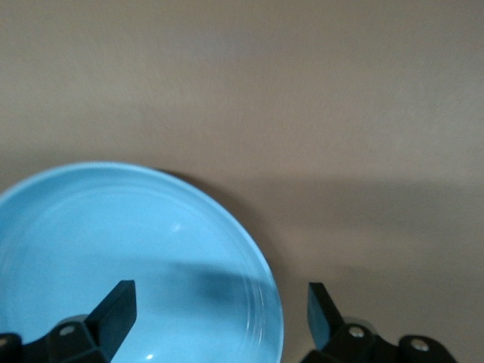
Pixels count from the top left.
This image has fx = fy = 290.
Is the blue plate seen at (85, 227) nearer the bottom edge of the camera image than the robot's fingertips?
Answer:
no
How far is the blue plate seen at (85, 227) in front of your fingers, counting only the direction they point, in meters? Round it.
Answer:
0.03 m
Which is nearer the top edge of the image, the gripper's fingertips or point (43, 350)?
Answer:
the gripper's fingertips
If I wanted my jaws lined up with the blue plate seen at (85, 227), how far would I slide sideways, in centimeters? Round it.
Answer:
left by 9 cm
